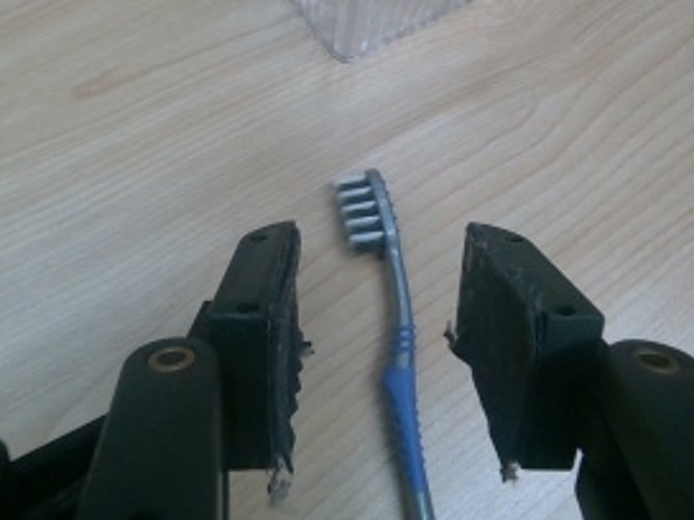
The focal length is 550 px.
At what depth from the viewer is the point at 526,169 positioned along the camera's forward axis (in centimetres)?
21.2

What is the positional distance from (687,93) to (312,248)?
170 mm

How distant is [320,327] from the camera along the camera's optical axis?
0.186 meters

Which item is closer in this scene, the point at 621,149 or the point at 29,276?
the point at 29,276

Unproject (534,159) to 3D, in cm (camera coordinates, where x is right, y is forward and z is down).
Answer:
(7.2, 21.3, -3.9)

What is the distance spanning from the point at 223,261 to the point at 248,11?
0.341 ft

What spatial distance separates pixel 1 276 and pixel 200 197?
0.070m

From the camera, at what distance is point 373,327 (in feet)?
0.617

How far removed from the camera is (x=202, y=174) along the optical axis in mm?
196

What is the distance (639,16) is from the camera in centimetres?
23.9

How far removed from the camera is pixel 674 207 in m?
0.215

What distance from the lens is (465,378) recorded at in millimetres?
187

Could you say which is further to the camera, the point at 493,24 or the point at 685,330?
the point at 493,24

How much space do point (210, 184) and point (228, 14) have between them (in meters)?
0.074

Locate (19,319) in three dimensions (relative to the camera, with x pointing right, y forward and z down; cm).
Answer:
(-10.6, 17.4, 1.9)

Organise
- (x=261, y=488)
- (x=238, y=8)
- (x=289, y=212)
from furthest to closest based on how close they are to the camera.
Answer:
(x=238, y=8) → (x=289, y=212) → (x=261, y=488)

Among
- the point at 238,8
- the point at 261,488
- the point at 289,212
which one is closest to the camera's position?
the point at 261,488

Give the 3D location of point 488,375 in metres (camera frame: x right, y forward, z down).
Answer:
(0.024, 0.094, 0.020)

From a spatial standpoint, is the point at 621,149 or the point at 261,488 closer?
the point at 261,488

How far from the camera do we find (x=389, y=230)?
0.187 metres

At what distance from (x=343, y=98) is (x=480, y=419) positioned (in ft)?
0.414

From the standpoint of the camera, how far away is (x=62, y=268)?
0.592 ft

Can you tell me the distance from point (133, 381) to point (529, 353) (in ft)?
0.174
